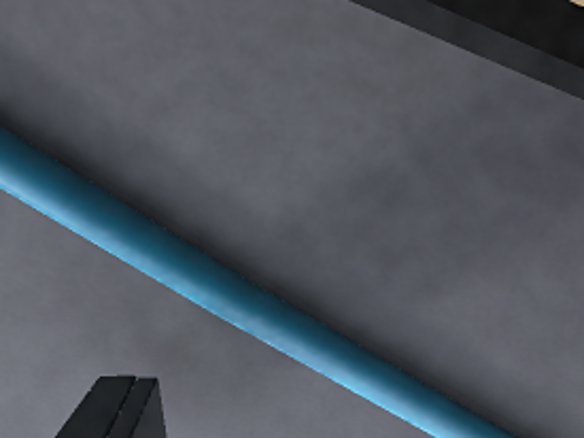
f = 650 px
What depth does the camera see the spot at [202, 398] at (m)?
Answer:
roughly 0.086 meters
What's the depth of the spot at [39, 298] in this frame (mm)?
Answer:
roughly 79 millimeters
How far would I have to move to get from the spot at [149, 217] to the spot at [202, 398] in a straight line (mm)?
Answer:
roughly 29 millimeters
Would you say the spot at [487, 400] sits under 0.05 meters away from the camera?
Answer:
no
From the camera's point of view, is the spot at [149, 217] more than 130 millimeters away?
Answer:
no
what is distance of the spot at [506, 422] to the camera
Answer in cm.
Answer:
roughly 8.2 centimeters
